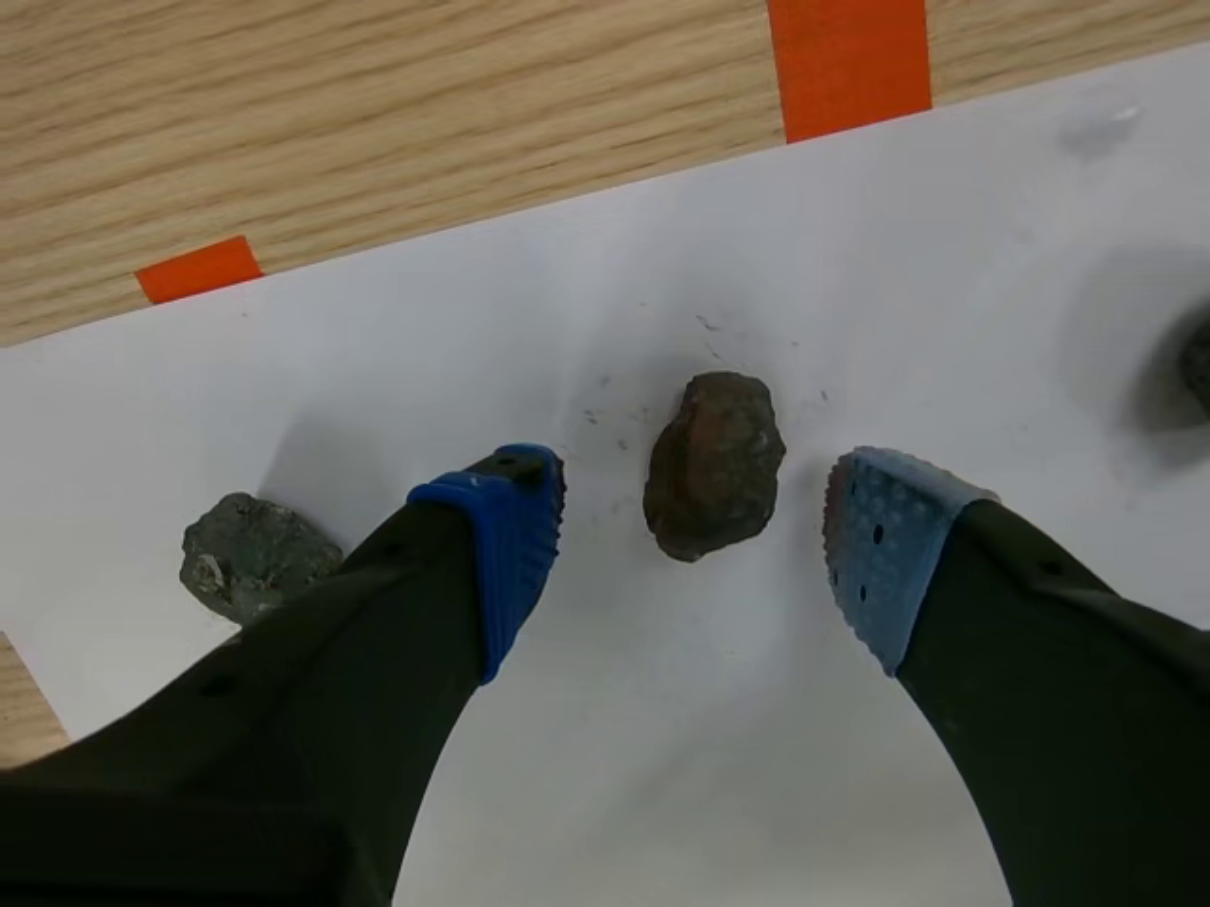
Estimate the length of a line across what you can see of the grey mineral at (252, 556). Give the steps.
True size ≈ 2.0 cm
Edge pixels: (205, 604), (297, 512)
Size in pixels = √((297 - 205)² + (604 - 512)²) = 130 px
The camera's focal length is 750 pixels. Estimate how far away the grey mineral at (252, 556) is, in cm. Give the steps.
Depth = focal length × true size / size in pixels = 750 × 2.0 / 130 = 11.5 cm
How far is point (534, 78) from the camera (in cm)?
10.5
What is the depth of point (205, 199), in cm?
11.3
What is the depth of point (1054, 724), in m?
0.084
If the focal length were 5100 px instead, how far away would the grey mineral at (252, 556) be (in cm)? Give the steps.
Depth = focal length × true size / size in pixels = 5100 × 2.0 / 130 = 78.5 cm
